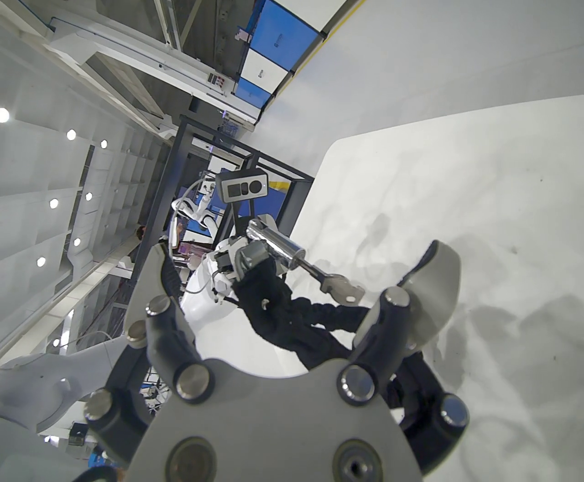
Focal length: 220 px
z offset pixel 462,102 from pixel 412,240 = 0.73 m.
depth reading for pixel 99,298 = 5.86 m.
pixel 226,101 camera distance = 4.87 m.
range pixel 412,240 to pixel 75,185 = 6.62 m.
pixel 305,75 depth (from camera) = 3.80 m.
farther target (pixel 75,185, pixel 169,366) = Pixel 75,185.
